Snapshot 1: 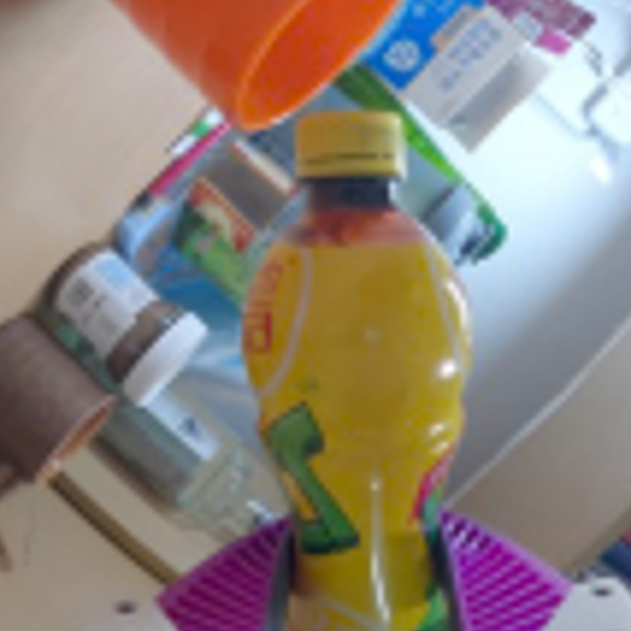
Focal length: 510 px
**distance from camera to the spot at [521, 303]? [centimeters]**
The depth is 69.2cm.

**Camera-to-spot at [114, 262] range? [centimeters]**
Somewhere near 35.7cm.

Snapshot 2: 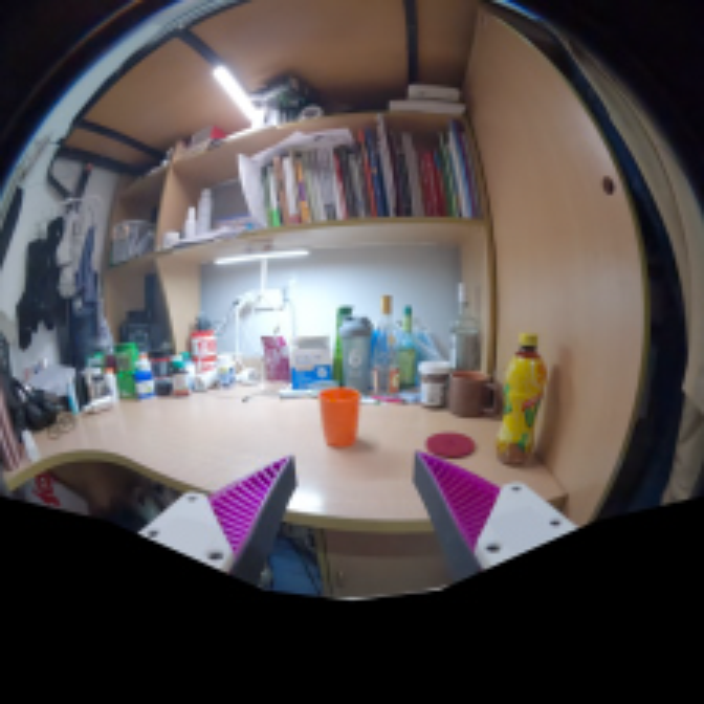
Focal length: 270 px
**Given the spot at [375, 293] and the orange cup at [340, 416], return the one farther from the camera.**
The spot at [375, 293] sits farther back.

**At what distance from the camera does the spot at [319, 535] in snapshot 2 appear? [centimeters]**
Around 51.4cm.

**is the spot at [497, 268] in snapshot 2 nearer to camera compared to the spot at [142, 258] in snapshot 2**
yes

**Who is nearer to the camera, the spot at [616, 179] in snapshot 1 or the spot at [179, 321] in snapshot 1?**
The spot at [179, 321] in snapshot 1, I think.

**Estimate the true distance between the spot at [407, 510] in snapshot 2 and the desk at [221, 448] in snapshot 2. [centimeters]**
It's about 35.6cm.

